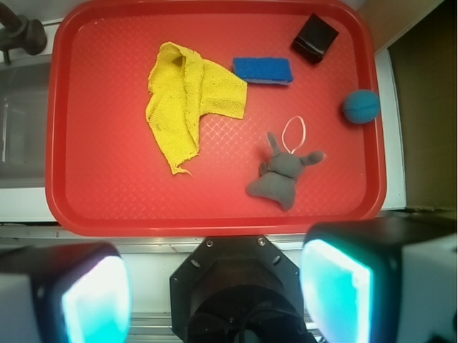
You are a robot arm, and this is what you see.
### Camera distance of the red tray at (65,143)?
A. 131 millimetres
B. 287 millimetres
B

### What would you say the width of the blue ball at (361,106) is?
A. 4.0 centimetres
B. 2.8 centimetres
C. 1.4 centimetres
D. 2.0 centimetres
A

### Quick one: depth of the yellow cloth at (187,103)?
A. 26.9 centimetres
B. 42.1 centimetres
A

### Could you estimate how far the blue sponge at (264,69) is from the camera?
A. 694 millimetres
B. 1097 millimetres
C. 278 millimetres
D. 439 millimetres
C

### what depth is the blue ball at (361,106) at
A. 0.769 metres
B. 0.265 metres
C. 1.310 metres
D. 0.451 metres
B

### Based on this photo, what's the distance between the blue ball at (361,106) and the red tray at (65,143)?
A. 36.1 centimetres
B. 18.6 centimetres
A

